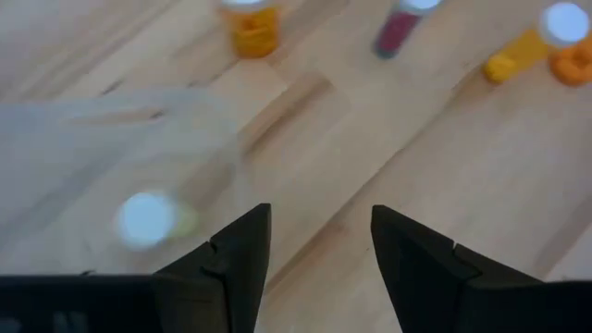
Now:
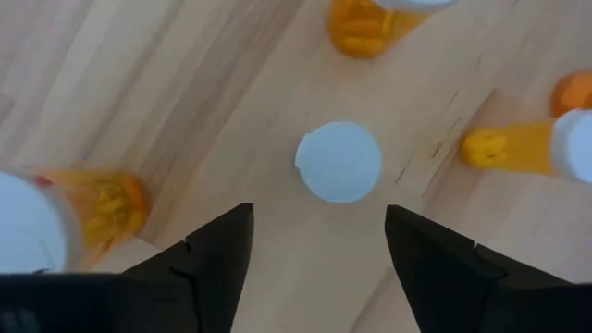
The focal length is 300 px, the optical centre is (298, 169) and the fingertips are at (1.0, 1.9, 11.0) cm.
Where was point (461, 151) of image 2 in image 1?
[484, 71]
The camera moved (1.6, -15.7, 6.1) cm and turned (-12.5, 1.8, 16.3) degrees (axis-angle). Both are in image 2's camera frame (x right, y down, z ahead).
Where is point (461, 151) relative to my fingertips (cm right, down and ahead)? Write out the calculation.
Same point in image 1: (484, 71)
Lens distortion: small
With the camera's turn undone = (484, 71) rotated by (12.5, -1.8, -16.3) degrees = (445, -60)
Disparity in y = -60 - 151 = -211 px
Pixels from centre = -60 - 169 = -229 px
Depth = (focal length * move down - pixels from centre * move ahead) / disparity = (300 * (-15.7) - (-229) * 6.1) / (-211) = (-4710 - (-1396.9)) / (-211) = -3313.1 / (-211) = 15.7 cm
Right of the camera = (x - centre x) * depth / focal length = (461 - 298) * 15.7 / 300 = 8.5 cm
Down from the camera = (y - centre y) * depth / focal length = (151 - 169) * 15.7 / 300 = -0.9 cm
Offset = (right, down, depth) - fingertips = (8.5, -0.9, 15.7) - (1.0, 1.9, 11.0) = (7.5, -2.8, 4.7) cm
Between the fingers? no
